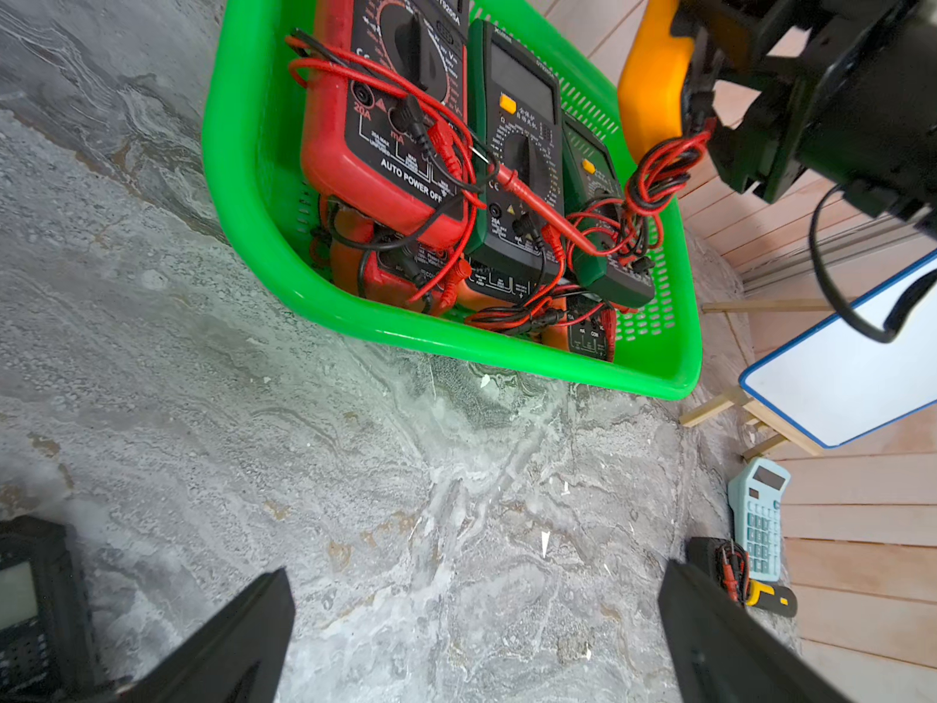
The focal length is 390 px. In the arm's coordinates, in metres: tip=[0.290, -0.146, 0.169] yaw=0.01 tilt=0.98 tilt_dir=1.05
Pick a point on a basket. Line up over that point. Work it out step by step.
Basket: pixel (249, 177)
Where the gripper would land: (301, 540)
Gap right in the picture ≈ -0.061 m
Gap up in the picture ≈ 0.125 m
Picture right, in the arm's axes = (cos(yaw), sin(yaw)) = (cos(0.01), sin(0.01)) = (1.000, 0.010)
Picture up, in the arm's axes = (-sin(yaw), cos(yaw)) = (-0.010, 1.000)
Move = gap right * picture right + gap up * picture up = -0.061 * (1.000, 0.010) + 0.125 * (-0.010, 1.000) = (-0.062, 0.124) m
Target = tip + move = (0.290, -0.146) + (-0.062, 0.124) = (0.228, -0.022) m
Length of the move = sqrt((-0.062)^2 + 0.124^2) = 0.139 m
Lined up before the move (within 0.02 m)? 0.139 >= 0.02, so no
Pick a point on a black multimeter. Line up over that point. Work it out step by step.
Black multimeter: pixel (12, 618)
Where the gripper would land: (301, 540)
Gap right in the picture ≈ -0.098 m
Gap up in the picture ≈ -0.016 m
Picture right, in the arm's axes = (cos(yaw), sin(yaw)) = (cos(0.01), sin(0.01)) = (1.000, 0.010)
Picture up, in the arm's axes = (-sin(yaw), cos(yaw)) = (-0.010, 1.000)
Move = gap right * picture right + gap up * picture up = -0.098 * (1.000, 0.010) + (-0.016) * (-0.010, 1.000) = (-0.098, -0.017) m
Target = tip + move = (0.290, -0.146) + (-0.098, -0.017) = (0.192, -0.163) m
Length of the move = sqrt((-0.098)^2 + (-0.017)^2) = 0.099 m
Lined up before the move (within 0.02 m)? 0.099 >= 0.02, so no
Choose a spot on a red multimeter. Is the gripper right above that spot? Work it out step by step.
Red multimeter: pixel (366, 167)
Where the gripper would land: (301, 540)
Gap right in the picture ≈ -0.022 m (measured in the arm's xy plane; from this camera angle, the point appears right of the landing spot)
Gap up in the picture ≈ 0.140 m
Picture right, in the arm's axes = (cos(yaw), sin(yaw)) = (cos(0.01), sin(0.01)) = (1.000, 0.010)
Picture up, in the arm's axes = (-sin(yaw), cos(yaw)) = (-0.010, 1.000)
Move = gap right * picture right + gap up * picture up = -0.022 * (1.000, 0.010) + 0.140 * (-0.010, 1.000) = (-0.023, 0.140) m
Target = tip + move = (0.290, -0.146) + (-0.023, 0.140) = (0.267, -0.006) m
Length of the move = sqrt((-0.023)^2 + 0.140^2) = 0.142 m
Lined up (within 0.02 m)? 0.142 >= 0.02, so no
